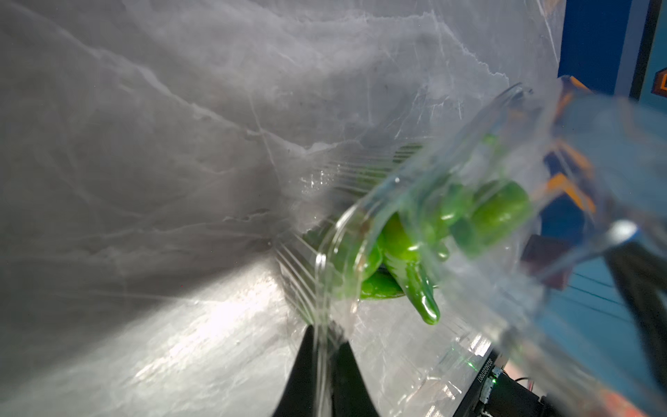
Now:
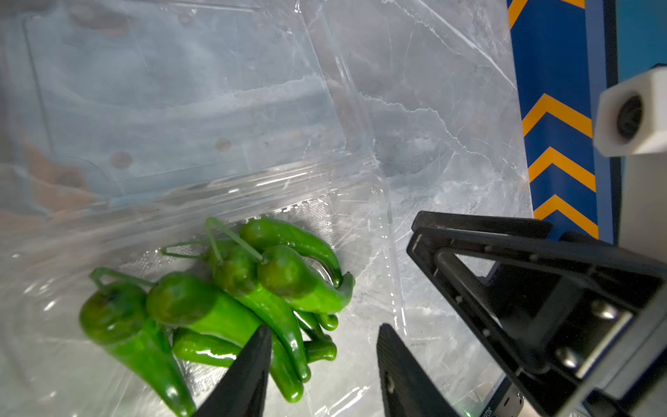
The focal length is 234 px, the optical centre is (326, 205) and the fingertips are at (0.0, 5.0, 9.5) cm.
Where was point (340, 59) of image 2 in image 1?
[453, 4]
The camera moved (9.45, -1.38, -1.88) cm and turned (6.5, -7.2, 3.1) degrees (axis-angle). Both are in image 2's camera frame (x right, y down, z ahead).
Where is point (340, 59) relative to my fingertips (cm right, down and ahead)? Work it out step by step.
In image 1: (453, 4)
Lens distortion: small
With the camera's turn undone = (453, 4) rotated by (-6.5, 7.2, -3.1) degrees = (470, 27)
Disparity in x = 470 - 340 = 130 px
Pixels from centre = 470 - 326 = 144 px
Depth = (focal length * move right - pixels from centre * move ahead) / disparity = (234 * 9.45 - 144 * (-1.88)) / 130 = (2211.3 - (-270.72)) / 130 = 2482.02 / 130 = 19.1 cm
Right of the camera: about 1.2 cm
Down from the camera: about -11.1 cm
Offset = (right, down, depth) - fingertips = (1.2, -11.1, 19.1) - (0.0, 5.0, 9.5) = (1.2, -16.1, 9.6) cm
Between the fingers? no
